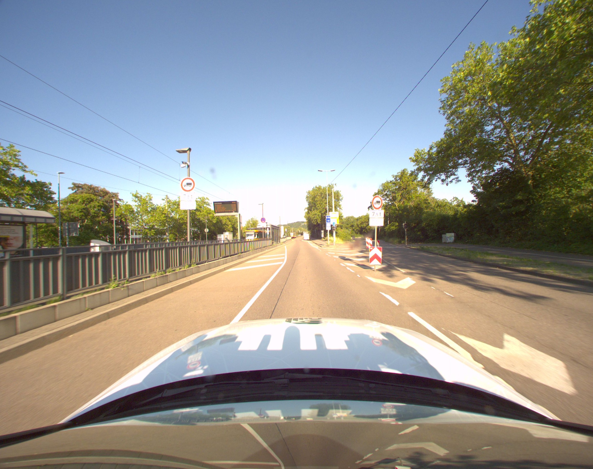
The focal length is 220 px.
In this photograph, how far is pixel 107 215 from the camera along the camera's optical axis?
38.2 m

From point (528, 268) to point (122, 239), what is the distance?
5474 cm

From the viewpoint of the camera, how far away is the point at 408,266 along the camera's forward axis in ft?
36.8

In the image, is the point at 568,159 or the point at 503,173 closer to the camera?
the point at 568,159

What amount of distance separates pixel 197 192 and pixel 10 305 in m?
6.11

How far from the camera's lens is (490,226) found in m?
23.7

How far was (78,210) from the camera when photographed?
3380 cm

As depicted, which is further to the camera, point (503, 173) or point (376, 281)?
point (503, 173)

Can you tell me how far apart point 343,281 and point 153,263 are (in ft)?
19.6

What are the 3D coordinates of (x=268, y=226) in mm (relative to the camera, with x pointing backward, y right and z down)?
(-27750, -4047, -881)

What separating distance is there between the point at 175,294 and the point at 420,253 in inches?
728

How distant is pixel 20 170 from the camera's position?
76.3ft

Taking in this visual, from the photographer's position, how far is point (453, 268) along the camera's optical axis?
1042 cm

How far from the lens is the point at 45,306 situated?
12.6ft

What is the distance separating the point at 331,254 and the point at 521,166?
19.2m

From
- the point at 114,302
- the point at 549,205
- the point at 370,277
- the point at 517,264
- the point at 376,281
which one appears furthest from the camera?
the point at 549,205

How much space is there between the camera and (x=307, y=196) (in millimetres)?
75325

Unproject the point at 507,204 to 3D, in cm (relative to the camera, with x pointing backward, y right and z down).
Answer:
(-1700, 1587, -217)

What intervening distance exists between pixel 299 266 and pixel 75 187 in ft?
159

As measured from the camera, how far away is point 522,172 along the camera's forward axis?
1687cm

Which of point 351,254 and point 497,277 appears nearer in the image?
point 497,277

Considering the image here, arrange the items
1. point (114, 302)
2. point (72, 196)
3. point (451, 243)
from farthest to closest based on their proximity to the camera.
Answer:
point (72, 196)
point (451, 243)
point (114, 302)

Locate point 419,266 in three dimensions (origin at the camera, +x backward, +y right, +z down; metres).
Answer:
(-11.03, 5.91, 1.66)
